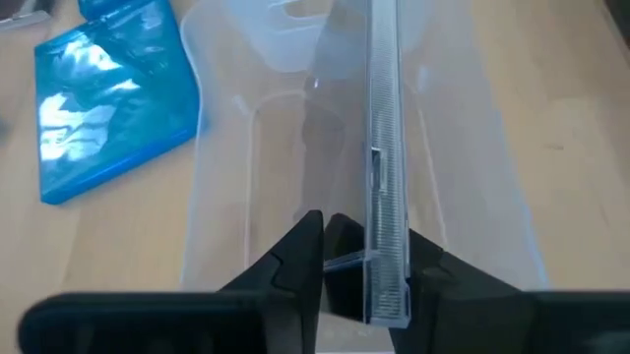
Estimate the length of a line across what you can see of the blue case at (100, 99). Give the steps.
True span: about 13.5 cm
Edges: (37, 130), (186, 58)
Span in pixels = sqrt((186 - 37)^2 + (130 - 58)^2) = 165 px
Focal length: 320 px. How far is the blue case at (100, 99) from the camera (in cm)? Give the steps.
Depth = focal length * true span / span in pixels = 320 * 13.5 / 165 = 26.2 cm
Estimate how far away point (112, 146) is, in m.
0.239
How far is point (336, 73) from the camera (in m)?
0.233
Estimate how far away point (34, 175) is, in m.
0.258
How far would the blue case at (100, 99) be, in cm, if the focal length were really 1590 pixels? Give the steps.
Depth = focal length * true span / span in pixels = 1590 * 13.5 / 165 = 130.1 cm
